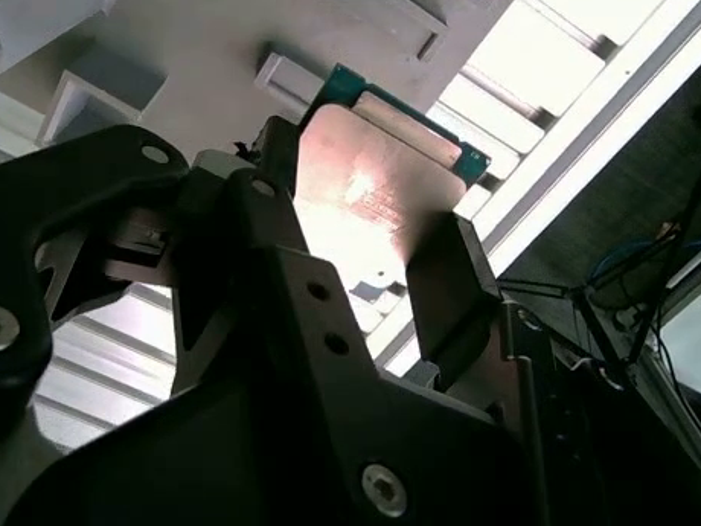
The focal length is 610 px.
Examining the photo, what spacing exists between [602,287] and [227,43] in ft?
3.77

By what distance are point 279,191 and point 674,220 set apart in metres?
1.38

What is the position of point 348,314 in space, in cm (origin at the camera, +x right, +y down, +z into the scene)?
(0.0, 0.7, 8.6)

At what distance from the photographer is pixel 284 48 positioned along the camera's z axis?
0.26 metres

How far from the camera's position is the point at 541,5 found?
257mm

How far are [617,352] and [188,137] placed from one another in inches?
39.95

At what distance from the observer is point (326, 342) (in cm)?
8.1

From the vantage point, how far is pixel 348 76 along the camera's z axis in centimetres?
13.3

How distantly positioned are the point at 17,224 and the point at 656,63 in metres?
0.28

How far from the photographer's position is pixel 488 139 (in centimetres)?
29.3

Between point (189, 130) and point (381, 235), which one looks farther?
point (189, 130)

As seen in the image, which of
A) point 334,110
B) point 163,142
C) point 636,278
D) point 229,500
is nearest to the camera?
point 229,500

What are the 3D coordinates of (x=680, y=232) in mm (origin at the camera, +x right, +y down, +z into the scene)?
(609, -57, 1139)

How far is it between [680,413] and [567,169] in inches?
38.57

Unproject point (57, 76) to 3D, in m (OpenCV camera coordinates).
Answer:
(-0.134, -0.085, 0.265)

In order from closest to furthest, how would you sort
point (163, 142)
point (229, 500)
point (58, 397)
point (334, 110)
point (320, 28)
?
point (229, 500) < point (163, 142) < point (334, 110) < point (320, 28) < point (58, 397)

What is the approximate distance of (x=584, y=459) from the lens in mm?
86

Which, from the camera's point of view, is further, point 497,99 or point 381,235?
point 497,99

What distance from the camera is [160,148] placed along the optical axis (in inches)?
4.22

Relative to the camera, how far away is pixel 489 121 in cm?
28.8

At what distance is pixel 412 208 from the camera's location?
0.488ft

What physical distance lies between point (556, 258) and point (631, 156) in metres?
0.27

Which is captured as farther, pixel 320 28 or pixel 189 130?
pixel 189 130
